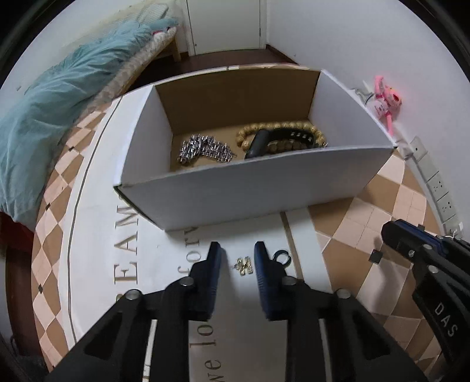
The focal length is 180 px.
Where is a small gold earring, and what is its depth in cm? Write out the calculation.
Pixel: (244, 266)
Opposite edges: (240, 257), (244, 275)
Span in pixels = √((244 − 240)² + (275 − 257)²) = 18 px
Physical span ≈ 1.3 cm
Distance = focal length × physical span / span in pixels = 180 × 1.3 / 18 = 13.0 cm
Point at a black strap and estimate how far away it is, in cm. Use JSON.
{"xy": [264, 141], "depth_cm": 13.5}
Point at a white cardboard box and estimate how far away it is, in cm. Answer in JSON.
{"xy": [258, 188], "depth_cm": 10.3}
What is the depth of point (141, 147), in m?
0.107
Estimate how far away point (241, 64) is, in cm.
133.4
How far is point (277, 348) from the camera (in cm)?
9.3
